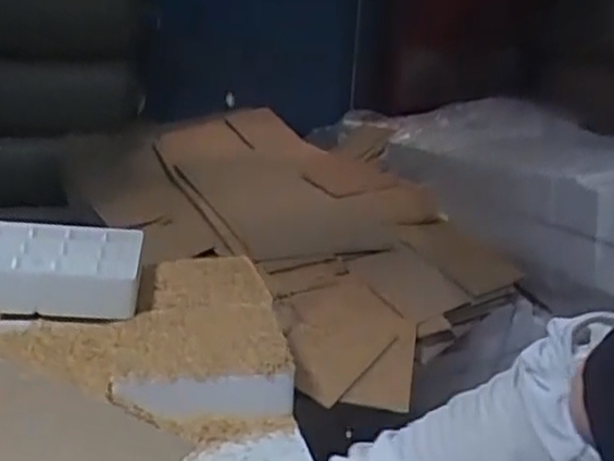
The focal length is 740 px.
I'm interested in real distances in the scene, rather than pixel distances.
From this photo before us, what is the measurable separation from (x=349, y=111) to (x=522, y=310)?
2.960 ft

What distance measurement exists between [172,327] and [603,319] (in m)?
0.749

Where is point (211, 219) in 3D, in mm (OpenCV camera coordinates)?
(-267, -32, 2063)

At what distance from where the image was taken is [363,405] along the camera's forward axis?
4.637ft

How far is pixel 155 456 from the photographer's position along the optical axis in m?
0.872

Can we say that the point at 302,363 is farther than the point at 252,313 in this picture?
Yes

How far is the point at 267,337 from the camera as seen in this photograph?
1.029 meters

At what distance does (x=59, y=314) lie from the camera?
3.487ft

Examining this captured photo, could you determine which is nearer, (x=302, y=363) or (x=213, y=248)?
(x=302, y=363)

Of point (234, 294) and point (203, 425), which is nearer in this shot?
point (203, 425)

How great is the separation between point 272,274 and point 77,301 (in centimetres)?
69.3

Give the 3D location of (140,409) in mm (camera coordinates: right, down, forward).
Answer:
(-213, 229, 942)

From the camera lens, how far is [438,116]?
6.799 ft

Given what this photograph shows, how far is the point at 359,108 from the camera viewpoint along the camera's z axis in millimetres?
2292

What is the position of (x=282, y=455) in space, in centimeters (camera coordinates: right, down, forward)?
(-3.1, 27.9, 92.5)

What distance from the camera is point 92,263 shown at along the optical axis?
119.4 cm

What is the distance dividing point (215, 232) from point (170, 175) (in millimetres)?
434

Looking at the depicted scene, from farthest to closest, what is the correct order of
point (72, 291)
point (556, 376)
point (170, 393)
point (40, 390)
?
point (72, 291) → point (170, 393) → point (40, 390) → point (556, 376)

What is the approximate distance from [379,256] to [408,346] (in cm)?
24.8

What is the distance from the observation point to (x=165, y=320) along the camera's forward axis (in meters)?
1.084

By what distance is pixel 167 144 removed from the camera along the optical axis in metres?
2.375

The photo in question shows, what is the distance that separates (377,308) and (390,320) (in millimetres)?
38

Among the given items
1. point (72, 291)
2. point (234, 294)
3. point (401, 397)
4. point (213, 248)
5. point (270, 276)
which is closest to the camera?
point (72, 291)
